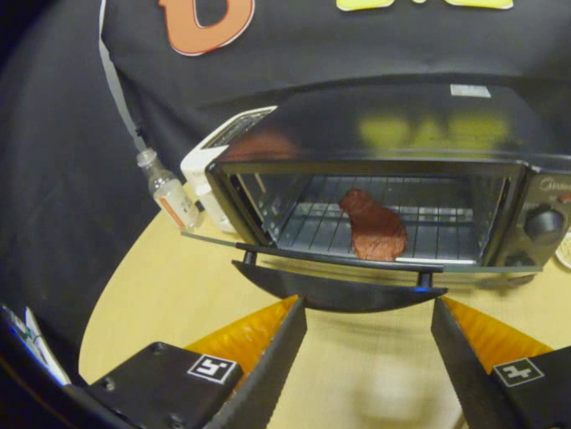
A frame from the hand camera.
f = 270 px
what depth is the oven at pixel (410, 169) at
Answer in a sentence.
The depth at the oven at pixel (410, 169) is 16.7 cm.

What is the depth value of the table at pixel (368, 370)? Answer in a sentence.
Along the camera's viewing axis, the table at pixel (368, 370) is 22.6 cm out.

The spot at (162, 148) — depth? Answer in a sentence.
The depth of the spot at (162, 148) is 80.9 cm.

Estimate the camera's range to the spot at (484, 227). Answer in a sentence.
Looking through the camera, the spot at (484, 227) is about 21.3 cm away.

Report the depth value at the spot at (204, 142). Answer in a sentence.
The depth of the spot at (204, 142) is 44.9 cm.

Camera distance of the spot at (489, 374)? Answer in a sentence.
The distance between the lens and the spot at (489, 374) is 5.7 cm.

